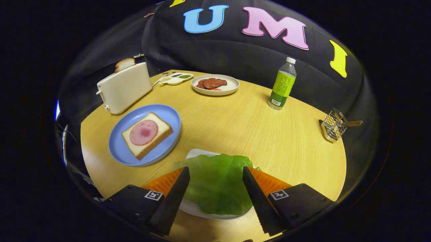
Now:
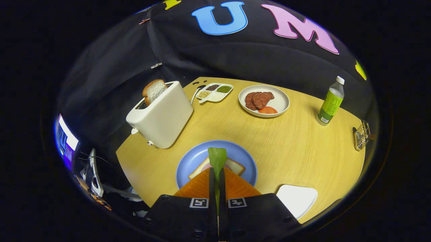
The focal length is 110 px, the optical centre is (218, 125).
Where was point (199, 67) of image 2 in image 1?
[174, 61]
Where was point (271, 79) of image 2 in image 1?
[233, 74]
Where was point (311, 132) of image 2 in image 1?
[259, 111]
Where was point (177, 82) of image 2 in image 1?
[144, 63]
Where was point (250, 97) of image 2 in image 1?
[203, 80]
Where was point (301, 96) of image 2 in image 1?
[257, 87]
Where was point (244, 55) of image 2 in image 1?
[211, 51]
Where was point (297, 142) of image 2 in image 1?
[239, 116]
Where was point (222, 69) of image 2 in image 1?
[190, 62]
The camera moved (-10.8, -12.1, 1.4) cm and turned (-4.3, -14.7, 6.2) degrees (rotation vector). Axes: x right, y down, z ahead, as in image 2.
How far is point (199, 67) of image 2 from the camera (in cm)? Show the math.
Same point in image 1: (174, 61)
Lens distortion: too large to triangulate
Depth by eye ≈ 69.5 cm
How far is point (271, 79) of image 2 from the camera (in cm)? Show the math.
Same point in image 1: (233, 74)
Lens distortion: too large to triangulate
Depth by eye ≈ 50.2 cm
